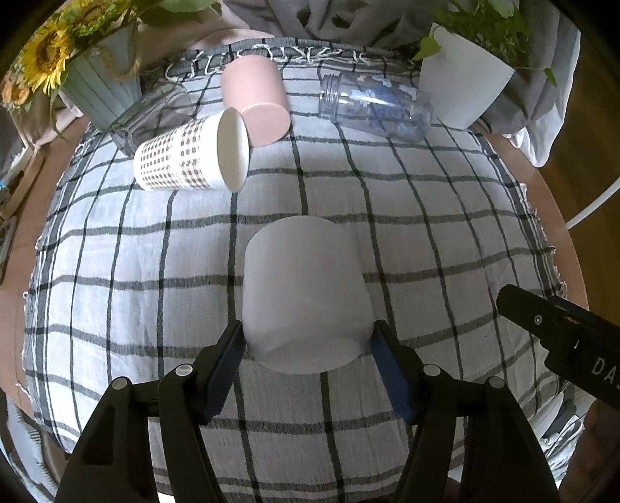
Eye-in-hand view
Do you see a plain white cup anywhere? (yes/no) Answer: yes
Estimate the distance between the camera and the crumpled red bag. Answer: This photo doesn't show any crumpled red bag.
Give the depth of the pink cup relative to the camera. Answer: Close to 17.4cm.
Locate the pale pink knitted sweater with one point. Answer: I don't see any pale pink knitted sweater in this image.
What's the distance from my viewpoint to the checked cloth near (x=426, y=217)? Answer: That's 20.5cm.
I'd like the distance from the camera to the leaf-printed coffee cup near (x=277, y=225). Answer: I don't see any leaf-printed coffee cup in this image.
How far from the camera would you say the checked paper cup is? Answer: The camera is 14.6cm from the checked paper cup.
